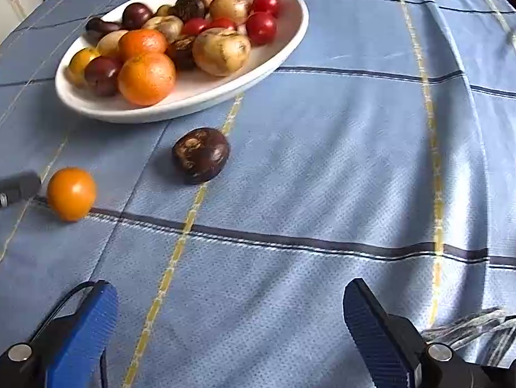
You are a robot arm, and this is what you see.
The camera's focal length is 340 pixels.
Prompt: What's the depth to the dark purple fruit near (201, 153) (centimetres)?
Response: 22.1 cm

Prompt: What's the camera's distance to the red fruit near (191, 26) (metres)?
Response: 0.303 m

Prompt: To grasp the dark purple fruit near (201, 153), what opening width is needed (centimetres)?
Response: 3.7 cm

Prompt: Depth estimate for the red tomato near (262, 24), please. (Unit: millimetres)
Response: 278 mm

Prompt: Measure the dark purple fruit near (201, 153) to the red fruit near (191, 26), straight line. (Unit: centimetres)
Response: 16.2 cm

